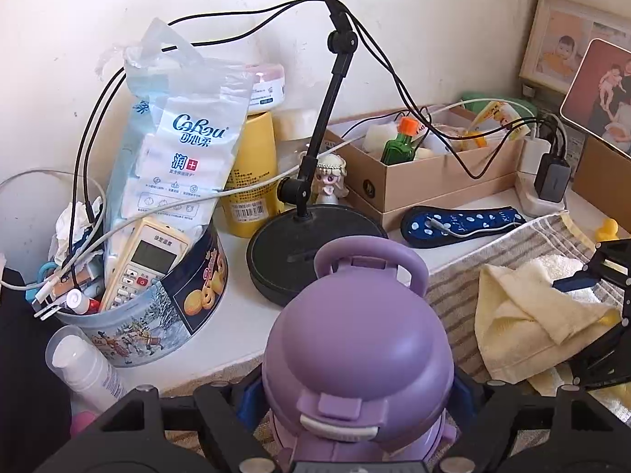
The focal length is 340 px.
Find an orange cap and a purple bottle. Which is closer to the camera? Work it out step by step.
Orange cap: pixel (408, 126), depth ≈ 35.9 cm
Purple bottle: pixel (355, 345), depth ≈ 9.1 cm
Comparison: 9.1 < 35.9
Closer: purple bottle
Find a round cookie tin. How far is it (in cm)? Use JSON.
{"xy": [177, 294], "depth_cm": 28.3}
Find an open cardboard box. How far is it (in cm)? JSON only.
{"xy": [433, 172], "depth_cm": 39.9}
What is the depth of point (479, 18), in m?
0.459
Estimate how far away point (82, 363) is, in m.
0.207
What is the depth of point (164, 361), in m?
0.296
